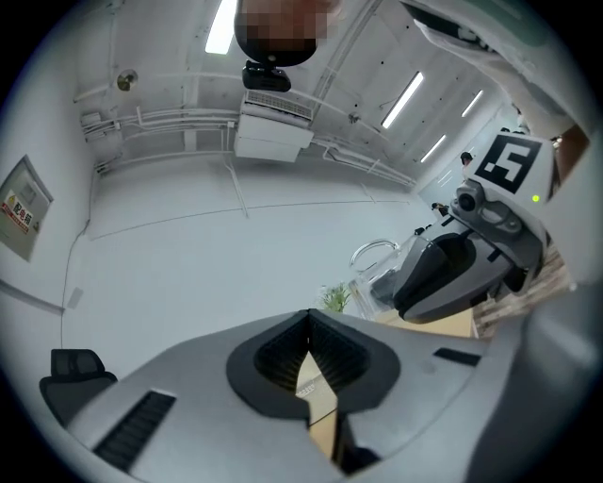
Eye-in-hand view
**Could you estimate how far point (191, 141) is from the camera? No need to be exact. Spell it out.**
one hundred twenty-five centimetres

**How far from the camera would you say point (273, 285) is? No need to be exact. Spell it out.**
one hundred ten centimetres

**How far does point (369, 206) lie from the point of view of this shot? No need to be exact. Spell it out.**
two hundred forty-eight centimetres

